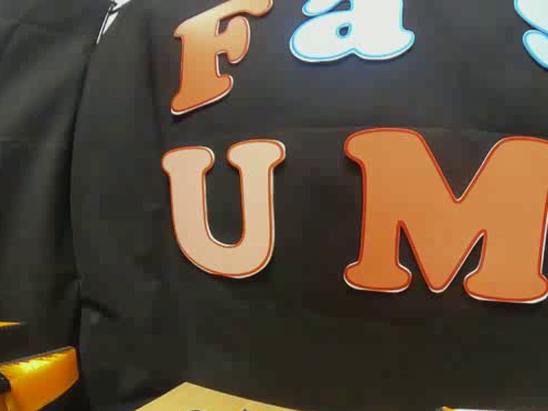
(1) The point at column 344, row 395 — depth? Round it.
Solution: 0.65 meters.
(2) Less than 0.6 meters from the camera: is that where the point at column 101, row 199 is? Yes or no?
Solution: No.
